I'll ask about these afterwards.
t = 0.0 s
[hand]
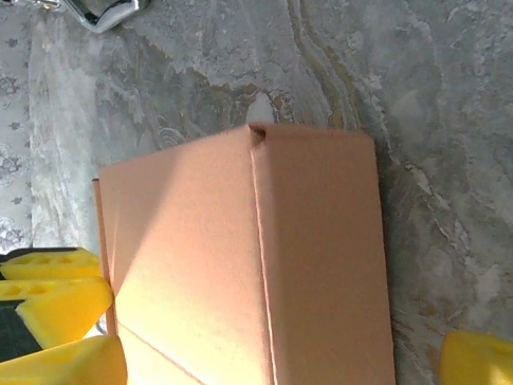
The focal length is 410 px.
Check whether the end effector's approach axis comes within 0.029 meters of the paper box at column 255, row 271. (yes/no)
Yes.
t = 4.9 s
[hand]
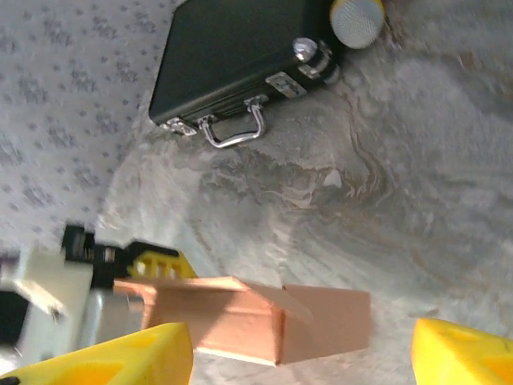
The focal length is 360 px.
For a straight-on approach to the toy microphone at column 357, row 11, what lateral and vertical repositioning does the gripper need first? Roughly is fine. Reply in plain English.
The horizontal and vertical correction to target the toy microphone at column 357, row 11 is 0.06 meters right and 0.09 meters up.
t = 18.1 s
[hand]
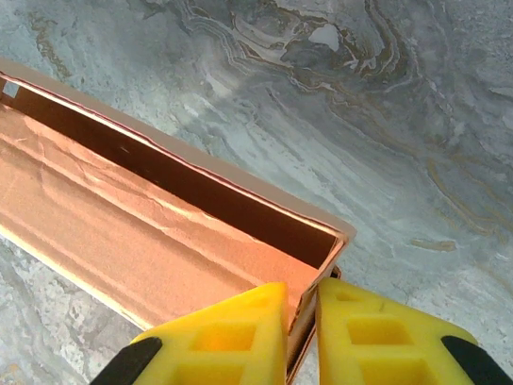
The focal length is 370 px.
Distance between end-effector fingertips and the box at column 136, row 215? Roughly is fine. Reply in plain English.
The box at column 136, row 215 sits 0.06 meters from the gripper's fingertips.
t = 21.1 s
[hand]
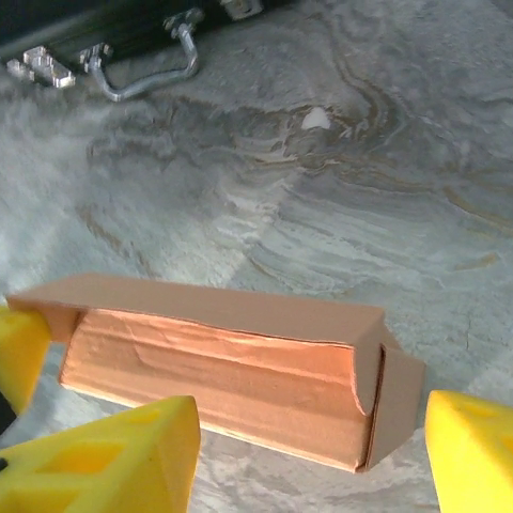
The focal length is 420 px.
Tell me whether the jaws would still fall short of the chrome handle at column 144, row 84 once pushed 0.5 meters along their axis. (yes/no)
No.
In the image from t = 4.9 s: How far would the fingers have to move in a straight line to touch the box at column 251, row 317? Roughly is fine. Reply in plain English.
The distance from the fingertips to the box at column 251, row 317 is 0.12 meters.
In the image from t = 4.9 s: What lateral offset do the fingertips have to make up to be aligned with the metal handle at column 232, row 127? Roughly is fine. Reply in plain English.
Relative to the jaws, the side-to-side position of the metal handle at column 232, row 127 is 0.09 meters left.
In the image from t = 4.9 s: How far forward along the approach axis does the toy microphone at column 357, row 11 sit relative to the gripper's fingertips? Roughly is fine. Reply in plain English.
Along the tool axis, the toy microphone at column 357, row 11 sits beyond the tool tip by 0.31 meters.
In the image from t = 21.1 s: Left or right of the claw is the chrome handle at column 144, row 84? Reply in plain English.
Aligning the TCP with the chrome handle at column 144, row 84 requires a shift to the left.
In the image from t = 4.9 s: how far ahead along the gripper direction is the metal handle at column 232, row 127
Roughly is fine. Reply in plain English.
Along the gripper's pointing direction, the metal handle at column 232, row 127 lies ahead of the fingertips by 0.42 meters.
